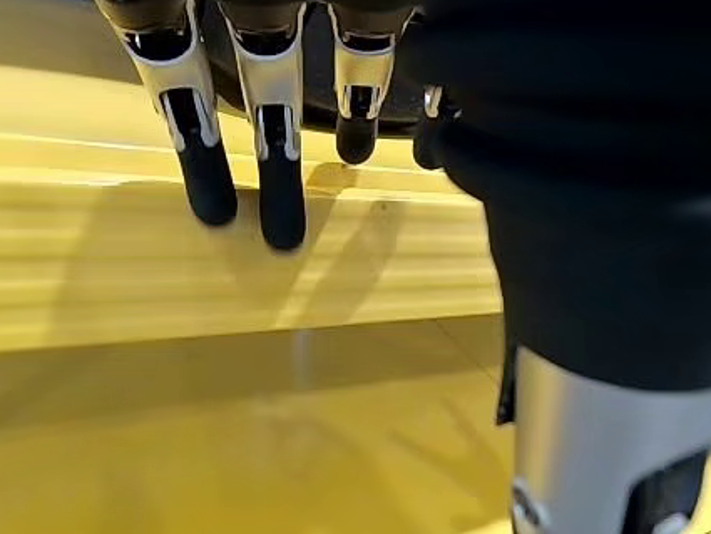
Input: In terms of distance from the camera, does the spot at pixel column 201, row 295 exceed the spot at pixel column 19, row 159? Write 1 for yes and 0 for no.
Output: 1
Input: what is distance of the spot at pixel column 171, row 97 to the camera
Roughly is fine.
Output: around 114 mm
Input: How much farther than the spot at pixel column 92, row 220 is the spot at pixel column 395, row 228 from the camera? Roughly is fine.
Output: around 58 mm
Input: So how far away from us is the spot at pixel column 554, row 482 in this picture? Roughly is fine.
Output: around 78 mm
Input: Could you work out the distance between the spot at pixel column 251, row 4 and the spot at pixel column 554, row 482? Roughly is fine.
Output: around 87 mm
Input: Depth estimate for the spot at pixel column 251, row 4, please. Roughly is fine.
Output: around 85 mm
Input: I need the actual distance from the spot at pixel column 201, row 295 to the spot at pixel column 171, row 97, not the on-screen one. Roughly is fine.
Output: around 56 mm
